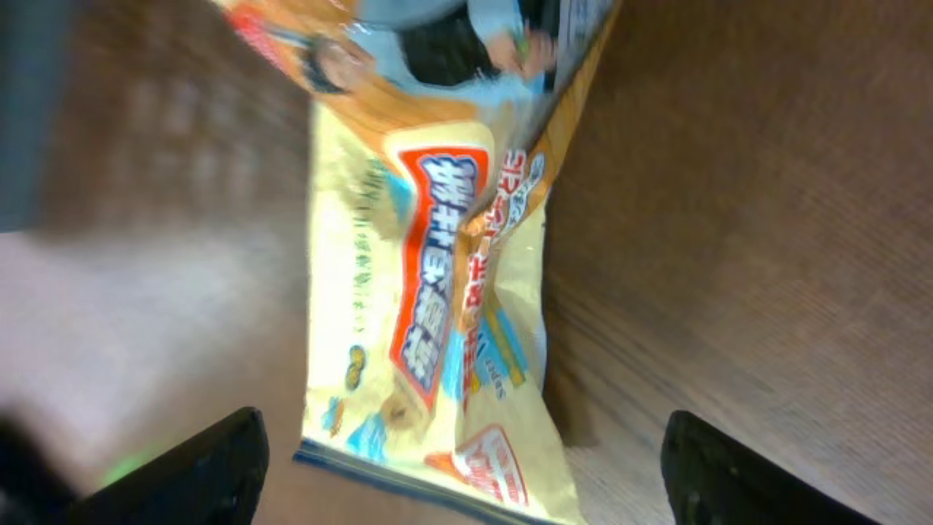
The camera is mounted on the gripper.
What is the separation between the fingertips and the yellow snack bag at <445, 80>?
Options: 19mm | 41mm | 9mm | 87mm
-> 87mm
